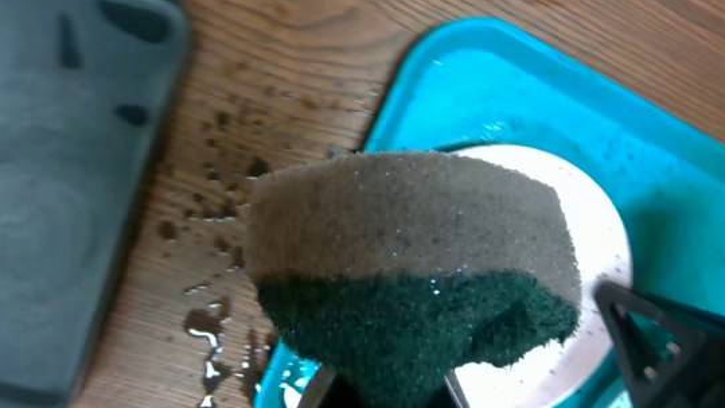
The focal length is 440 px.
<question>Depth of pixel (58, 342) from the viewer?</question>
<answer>260 mm</answer>
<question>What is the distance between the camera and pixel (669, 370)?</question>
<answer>226 mm</answer>
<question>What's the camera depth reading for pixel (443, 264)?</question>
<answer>65 mm</answer>
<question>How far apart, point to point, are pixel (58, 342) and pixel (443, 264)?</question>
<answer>281 mm</answer>
